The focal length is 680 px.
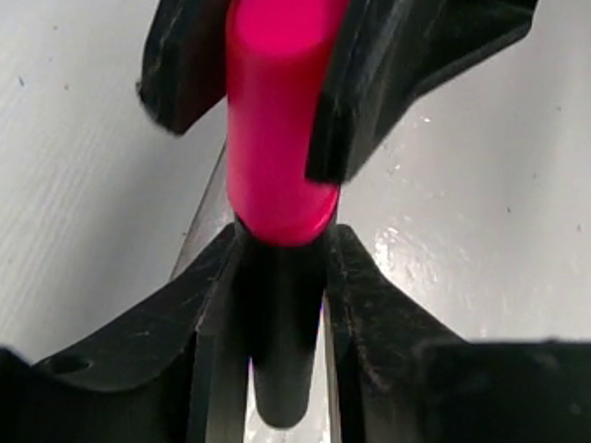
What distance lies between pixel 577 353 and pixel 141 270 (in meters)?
0.273

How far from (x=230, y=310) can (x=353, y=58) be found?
3.8cm

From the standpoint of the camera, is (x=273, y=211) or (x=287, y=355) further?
(x=287, y=355)

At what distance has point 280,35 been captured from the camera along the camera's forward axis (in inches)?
3.25

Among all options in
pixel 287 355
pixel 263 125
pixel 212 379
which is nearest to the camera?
pixel 212 379

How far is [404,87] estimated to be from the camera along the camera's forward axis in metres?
0.106

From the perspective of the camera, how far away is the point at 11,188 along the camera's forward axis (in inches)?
10.30

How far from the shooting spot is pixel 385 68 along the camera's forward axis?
0.087 m

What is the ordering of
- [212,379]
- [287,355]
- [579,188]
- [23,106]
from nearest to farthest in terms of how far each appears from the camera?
1. [212,379]
2. [287,355]
3. [23,106]
4. [579,188]

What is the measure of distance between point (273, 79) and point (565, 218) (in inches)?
21.03

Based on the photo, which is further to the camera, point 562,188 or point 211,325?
point 562,188

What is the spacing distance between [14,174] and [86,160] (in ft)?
0.099

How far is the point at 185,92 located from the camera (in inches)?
3.63

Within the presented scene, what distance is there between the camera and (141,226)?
0.976 ft

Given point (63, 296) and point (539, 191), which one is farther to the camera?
point (539, 191)

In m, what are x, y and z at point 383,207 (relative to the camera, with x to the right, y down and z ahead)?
(0.053, -0.009, 0.411)

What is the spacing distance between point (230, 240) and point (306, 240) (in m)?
0.020

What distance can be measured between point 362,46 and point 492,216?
43.2 cm

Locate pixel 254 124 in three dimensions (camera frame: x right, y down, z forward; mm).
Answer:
(-5, -13, 91)

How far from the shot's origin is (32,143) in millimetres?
269

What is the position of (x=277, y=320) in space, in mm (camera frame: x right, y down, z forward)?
(-3, 17, 123)

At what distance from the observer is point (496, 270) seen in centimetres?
48.5

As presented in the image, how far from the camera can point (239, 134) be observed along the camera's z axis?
95 millimetres
